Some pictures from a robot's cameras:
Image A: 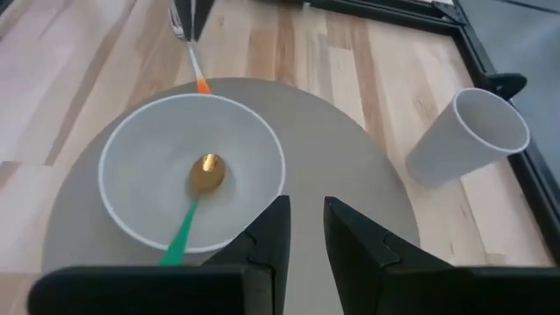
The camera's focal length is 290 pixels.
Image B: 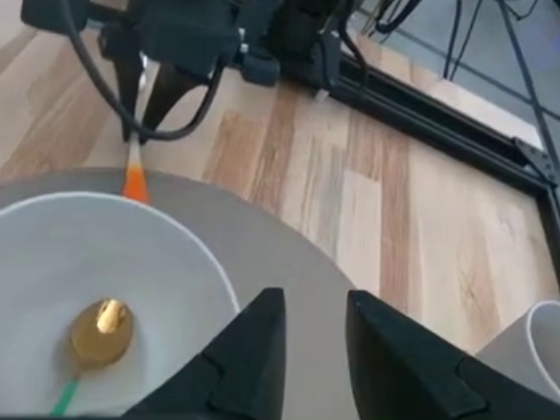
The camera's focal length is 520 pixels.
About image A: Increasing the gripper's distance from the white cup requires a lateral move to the left.
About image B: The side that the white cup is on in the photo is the right.
